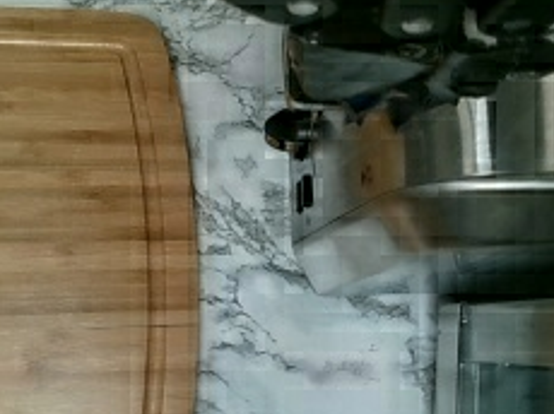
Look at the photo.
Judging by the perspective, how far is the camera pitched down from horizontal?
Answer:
approximately 75 deg
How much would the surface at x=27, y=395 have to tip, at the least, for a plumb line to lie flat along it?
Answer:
approximately 89 deg
